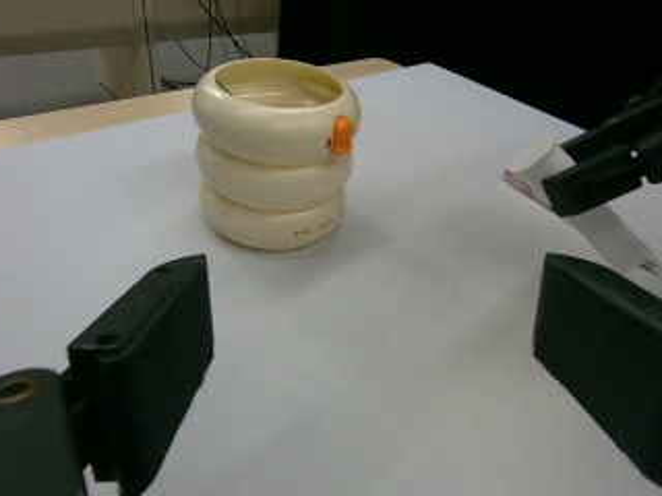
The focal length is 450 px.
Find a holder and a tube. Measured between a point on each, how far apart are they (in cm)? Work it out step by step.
Holder: at (276, 156), depth ≈ 25.1 cm
Tube: at (611, 236), depth ≈ 24.0 cm
Offset in the image plane ≈ 18.7 cm
Depth offset = 25.1 − 24.0 = 1.1 cm
Distance = √(offset in the image plane² + depth offset²) = √(18.7² + 1.1²) = 18.7 cm
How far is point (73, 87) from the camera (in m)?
2.016
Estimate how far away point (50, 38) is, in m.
1.389
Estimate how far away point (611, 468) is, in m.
0.216
